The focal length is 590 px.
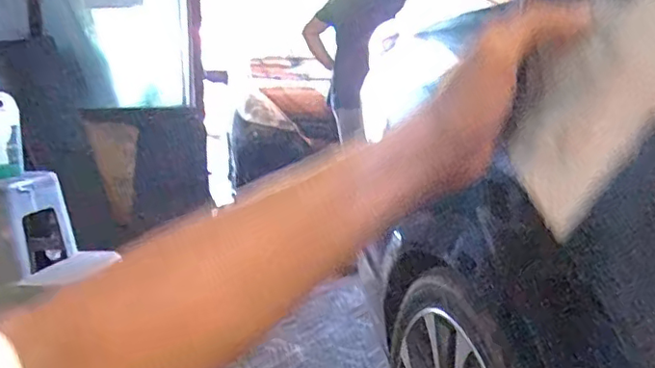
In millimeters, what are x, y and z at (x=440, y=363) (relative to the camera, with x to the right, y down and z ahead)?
(185, 294, 958)

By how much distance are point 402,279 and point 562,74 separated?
80.2 centimetres

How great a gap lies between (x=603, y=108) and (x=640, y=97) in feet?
0.065

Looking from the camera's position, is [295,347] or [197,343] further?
[295,347]

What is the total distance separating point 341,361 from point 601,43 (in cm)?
170.6

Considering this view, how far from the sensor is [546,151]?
1.090ft

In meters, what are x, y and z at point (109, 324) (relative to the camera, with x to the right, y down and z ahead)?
(-0.117, 0.076, 0.327)

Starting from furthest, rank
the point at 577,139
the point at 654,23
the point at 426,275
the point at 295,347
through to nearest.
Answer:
the point at 295,347, the point at 426,275, the point at 577,139, the point at 654,23

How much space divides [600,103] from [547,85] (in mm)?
38

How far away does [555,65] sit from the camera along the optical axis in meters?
0.339

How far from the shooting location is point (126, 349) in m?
0.334

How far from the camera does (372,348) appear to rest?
1.988 m

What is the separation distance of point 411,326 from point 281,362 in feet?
3.249

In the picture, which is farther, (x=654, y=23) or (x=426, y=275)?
(x=426, y=275)

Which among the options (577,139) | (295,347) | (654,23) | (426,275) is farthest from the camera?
(295,347)

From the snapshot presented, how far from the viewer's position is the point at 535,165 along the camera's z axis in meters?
0.335

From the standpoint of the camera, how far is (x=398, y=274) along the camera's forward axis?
111.8 centimetres

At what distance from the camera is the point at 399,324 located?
1062 mm

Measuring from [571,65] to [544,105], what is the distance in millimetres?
27

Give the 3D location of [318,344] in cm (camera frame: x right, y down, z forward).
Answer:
(-3.0, 54.2, 200.8)

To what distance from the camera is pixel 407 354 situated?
1.055 m

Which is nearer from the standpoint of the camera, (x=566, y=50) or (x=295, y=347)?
(x=566, y=50)

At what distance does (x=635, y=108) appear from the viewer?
0.968 feet
